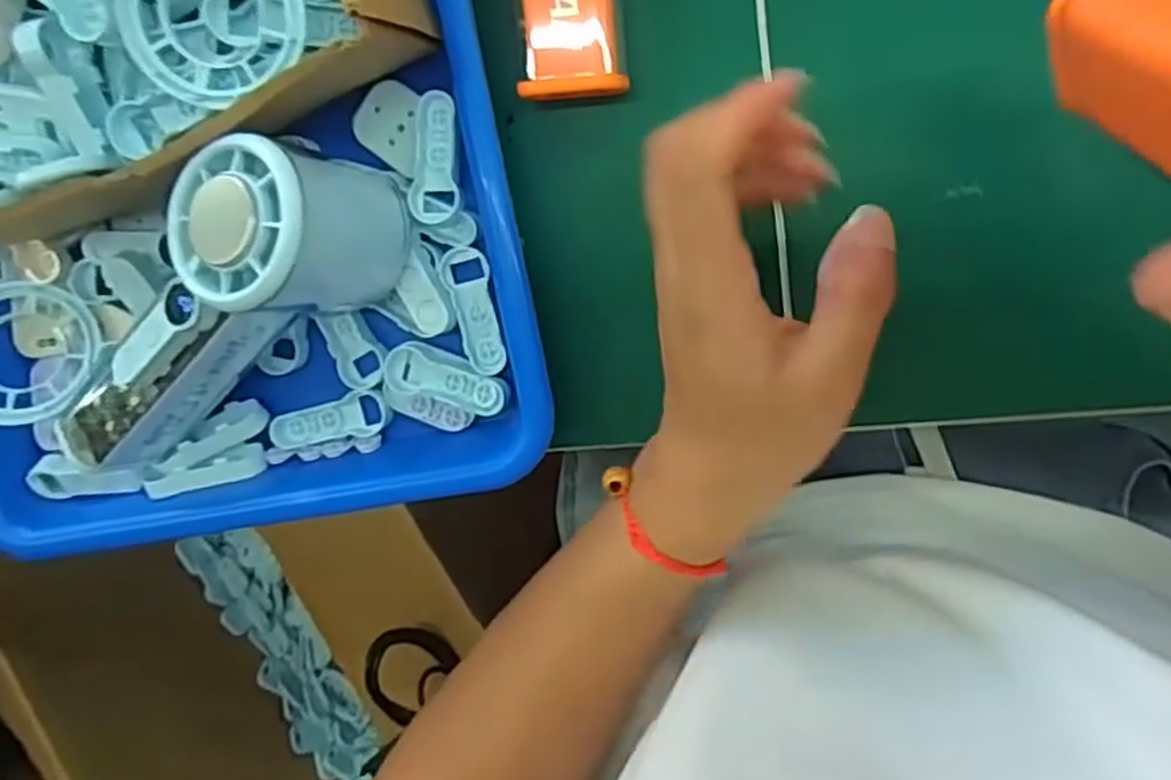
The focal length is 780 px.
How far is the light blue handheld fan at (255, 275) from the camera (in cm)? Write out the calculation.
Edges: (61, 432), (401, 187)
Real size ≈ 15.2 cm
Size in the image = sqrt((401 - 61)^2 + (432 - 187)^2) = 419 px
Distance from the camera = focal length * real size / size in the image = 780 * 15.2 / 419 = 28.3 cm
